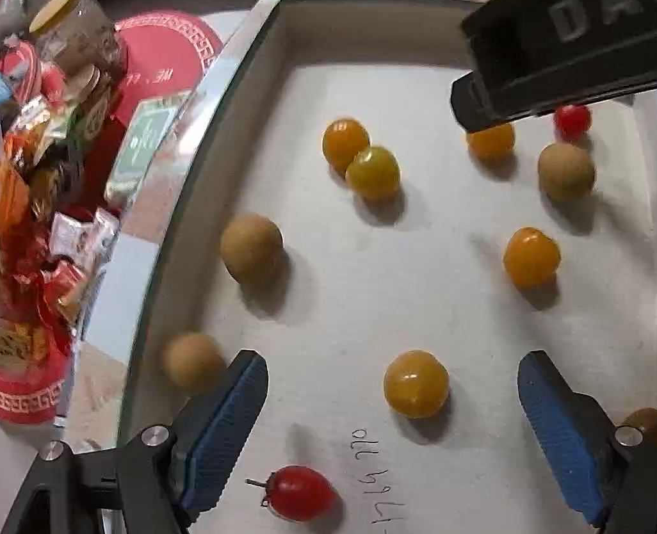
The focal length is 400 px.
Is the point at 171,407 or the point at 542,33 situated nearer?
the point at 542,33

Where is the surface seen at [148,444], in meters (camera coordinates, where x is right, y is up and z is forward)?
(-0.041, -0.039, 0.075)

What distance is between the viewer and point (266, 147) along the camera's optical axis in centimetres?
19.0

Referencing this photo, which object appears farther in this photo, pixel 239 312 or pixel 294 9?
pixel 294 9

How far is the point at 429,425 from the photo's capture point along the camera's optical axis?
13.3 centimetres

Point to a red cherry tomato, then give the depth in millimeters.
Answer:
(300,493), 118 millimeters

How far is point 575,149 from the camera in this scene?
132 millimetres

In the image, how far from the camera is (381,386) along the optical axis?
142 millimetres

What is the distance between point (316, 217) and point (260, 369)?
0.08 meters

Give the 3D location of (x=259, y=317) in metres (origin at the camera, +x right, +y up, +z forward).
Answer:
(-0.029, -0.021, 0.161)

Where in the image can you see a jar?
(75, 31)

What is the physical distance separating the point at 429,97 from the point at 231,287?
13.2cm

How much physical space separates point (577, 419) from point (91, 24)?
0.74 metres

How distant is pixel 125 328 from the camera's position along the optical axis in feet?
0.59

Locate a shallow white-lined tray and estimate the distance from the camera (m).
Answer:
[184, 223], 0.155 m

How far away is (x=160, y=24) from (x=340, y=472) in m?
0.77

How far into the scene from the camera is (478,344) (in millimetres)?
139

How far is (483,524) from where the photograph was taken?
0.12 metres

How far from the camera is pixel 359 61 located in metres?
0.20

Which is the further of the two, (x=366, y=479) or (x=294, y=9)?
(x=294, y=9)

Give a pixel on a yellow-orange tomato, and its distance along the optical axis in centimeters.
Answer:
(415, 384), 12.3 centimeters
